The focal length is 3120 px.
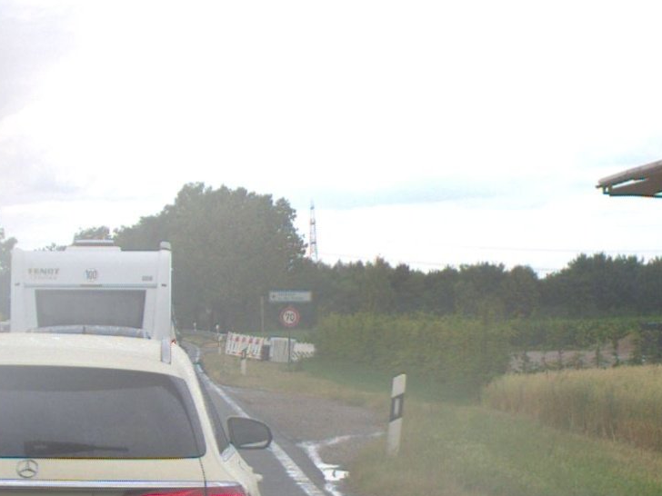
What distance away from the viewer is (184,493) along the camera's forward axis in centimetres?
1088

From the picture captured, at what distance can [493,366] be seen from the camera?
2772 inches

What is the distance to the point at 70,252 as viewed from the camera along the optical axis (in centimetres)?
4351

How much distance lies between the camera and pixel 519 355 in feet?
218

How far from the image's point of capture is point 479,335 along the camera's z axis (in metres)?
74.3

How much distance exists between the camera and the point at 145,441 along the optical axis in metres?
10.9
